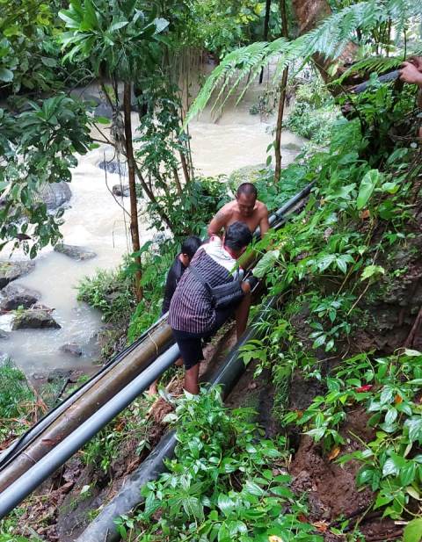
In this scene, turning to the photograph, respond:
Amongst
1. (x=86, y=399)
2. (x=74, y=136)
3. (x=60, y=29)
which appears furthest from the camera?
(x=60, y=29)

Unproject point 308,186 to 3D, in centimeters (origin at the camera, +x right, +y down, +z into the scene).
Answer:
(80, -69, 400)

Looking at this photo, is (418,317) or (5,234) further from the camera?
(5,234)

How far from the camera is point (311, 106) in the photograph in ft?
37.7

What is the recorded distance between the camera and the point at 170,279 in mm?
3652

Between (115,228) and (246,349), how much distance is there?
941cm

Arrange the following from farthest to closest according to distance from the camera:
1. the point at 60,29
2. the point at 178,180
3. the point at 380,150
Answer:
1. the point at 178,180
2. the point at 60,29
3. the point at 380,150

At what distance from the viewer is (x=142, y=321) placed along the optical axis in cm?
516

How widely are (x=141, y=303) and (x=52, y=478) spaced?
2.13m

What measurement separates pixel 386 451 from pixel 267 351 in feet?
2.89

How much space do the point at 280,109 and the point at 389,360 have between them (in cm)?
424

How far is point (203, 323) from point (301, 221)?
837 millimetres

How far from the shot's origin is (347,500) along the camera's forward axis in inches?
74.3

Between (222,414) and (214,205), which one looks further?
(214,205)

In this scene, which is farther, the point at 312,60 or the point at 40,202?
the point at 40,202

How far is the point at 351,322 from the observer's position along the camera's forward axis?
2322mm

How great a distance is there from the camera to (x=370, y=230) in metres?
2.44

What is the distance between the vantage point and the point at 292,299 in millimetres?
2654

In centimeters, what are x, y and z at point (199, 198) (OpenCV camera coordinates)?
(-14, -85, 576)

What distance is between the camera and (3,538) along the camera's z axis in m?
2.31

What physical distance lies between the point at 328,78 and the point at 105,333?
531 centimetres

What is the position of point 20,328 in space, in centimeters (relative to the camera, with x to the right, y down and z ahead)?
(-319, 96, 818)

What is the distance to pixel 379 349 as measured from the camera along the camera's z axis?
227 cm
